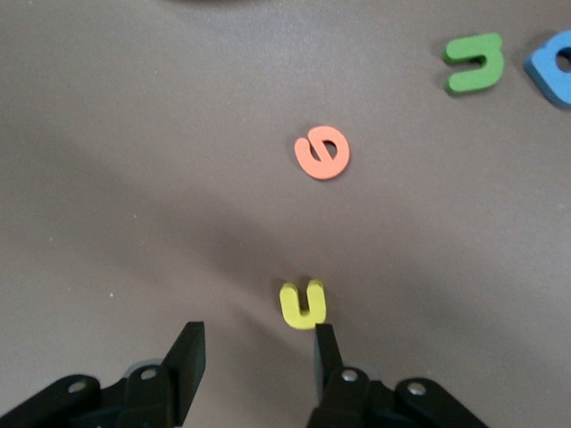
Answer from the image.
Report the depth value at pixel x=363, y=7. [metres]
0.176
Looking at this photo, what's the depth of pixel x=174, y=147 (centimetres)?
19.7
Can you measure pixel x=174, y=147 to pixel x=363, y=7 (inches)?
4.6
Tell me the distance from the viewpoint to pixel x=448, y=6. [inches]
6.8
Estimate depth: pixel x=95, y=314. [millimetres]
220
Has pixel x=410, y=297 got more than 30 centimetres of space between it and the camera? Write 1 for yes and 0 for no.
0
